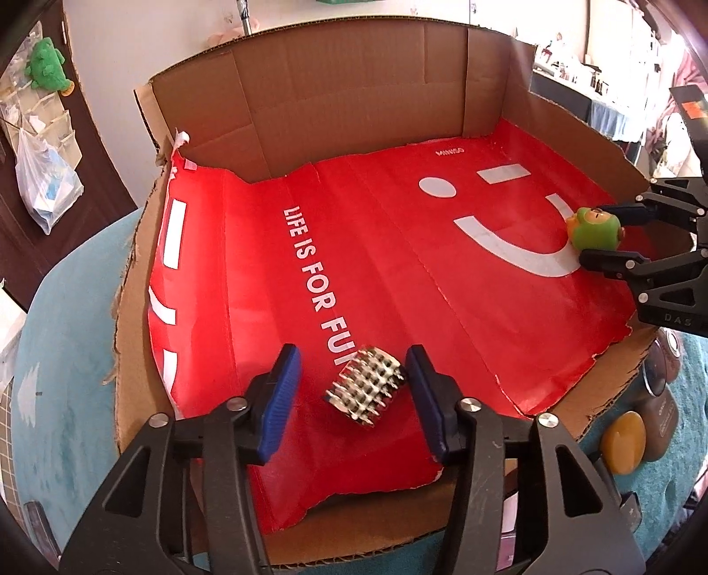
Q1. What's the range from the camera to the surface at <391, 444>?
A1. 4.0 in

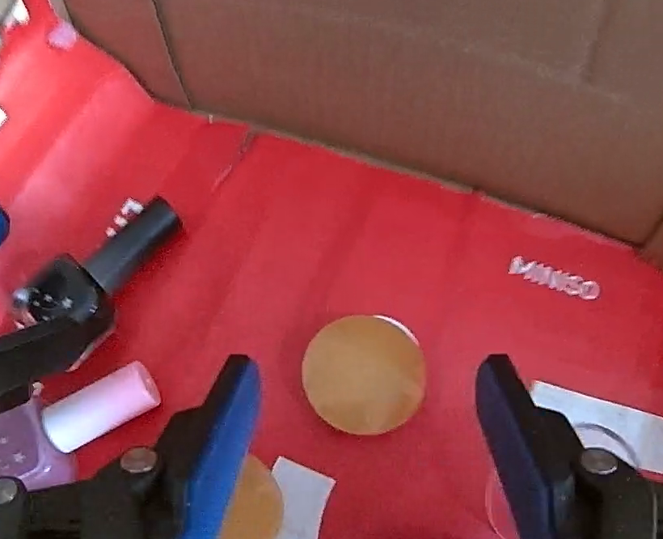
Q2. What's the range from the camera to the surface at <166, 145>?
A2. 8.5 in

